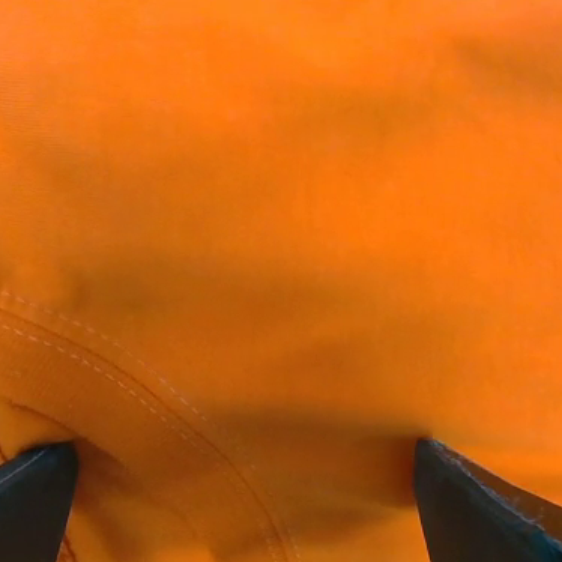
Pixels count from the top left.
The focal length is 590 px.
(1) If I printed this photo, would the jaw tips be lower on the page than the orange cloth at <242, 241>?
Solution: Yep
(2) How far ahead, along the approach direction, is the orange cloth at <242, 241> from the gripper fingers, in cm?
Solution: 2.7 cm
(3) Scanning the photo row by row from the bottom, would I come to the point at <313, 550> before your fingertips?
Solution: Yep
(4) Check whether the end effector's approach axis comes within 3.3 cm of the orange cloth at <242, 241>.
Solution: Nope
